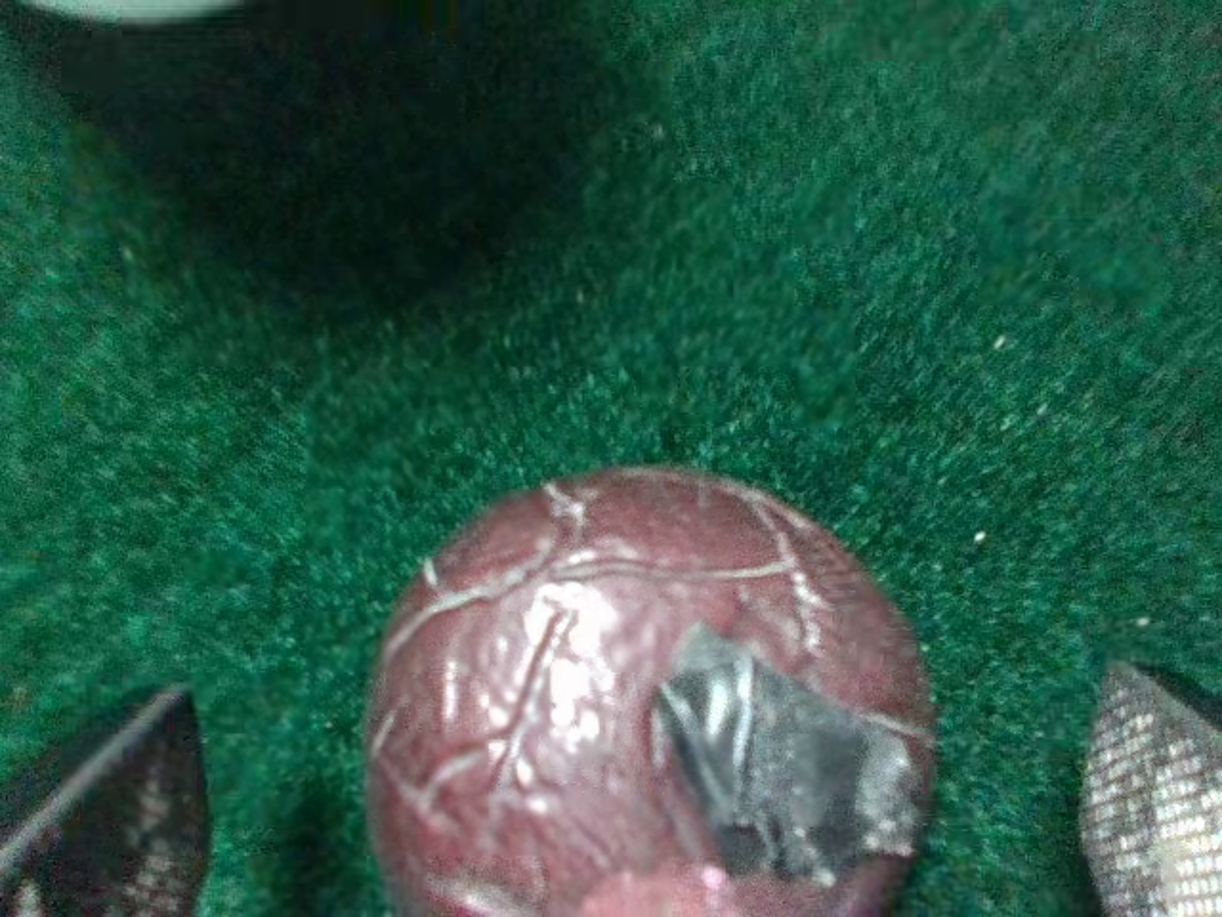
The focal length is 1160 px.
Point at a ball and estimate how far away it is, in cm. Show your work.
Pixel: (573, 669)
Endpoints: (373, 692), (928, 692)
Size in pixels = 928 − 373 = 555 px
Actual size ≈ 5.6 cm
Depth = focal length × actual size ÷ size in pixels = 1160 × 5.6 ÷ 555 = 11.7 cm
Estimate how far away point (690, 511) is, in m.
0.117
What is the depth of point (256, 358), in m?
0.155
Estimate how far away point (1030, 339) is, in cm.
16.5
